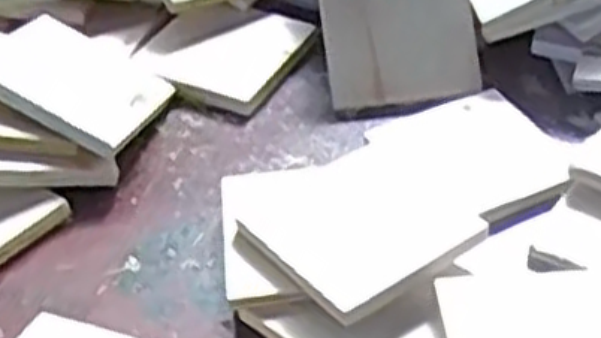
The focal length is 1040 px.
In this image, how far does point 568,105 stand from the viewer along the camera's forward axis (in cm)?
60.8

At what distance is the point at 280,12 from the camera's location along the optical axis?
27.50 inches

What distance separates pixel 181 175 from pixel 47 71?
10.2 centimetres

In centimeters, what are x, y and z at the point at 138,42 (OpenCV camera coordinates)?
(-10.0, -7.8, 66.4)

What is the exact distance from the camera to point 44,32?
0.633 meters

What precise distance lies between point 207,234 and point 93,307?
0.224 ft

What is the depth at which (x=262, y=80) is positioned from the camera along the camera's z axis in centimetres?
62.5

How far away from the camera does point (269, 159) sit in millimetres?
590

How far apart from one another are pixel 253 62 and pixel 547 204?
20.4 cm

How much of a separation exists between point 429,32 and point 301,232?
6.88 inches

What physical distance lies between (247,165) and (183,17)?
125mm

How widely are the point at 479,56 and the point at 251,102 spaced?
0.453ft

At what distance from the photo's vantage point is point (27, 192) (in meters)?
0.564

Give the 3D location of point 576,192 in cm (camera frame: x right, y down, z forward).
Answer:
(14.3, 1.2, 52.8)

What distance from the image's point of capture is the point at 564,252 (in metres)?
0.510

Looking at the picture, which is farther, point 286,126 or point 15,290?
point 286,126

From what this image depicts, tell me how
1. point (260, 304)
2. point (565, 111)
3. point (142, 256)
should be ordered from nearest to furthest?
point (260, 304) < point (142, 256) < point (565, 111)

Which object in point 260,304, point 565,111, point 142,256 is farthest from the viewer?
point 565,111

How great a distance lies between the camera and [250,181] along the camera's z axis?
0.546 metres

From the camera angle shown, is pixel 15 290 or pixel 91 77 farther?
pixel 91 77

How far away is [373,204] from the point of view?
53.2cm

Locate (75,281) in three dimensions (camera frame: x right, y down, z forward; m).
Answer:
(-0.112, 0.057, 0.530)
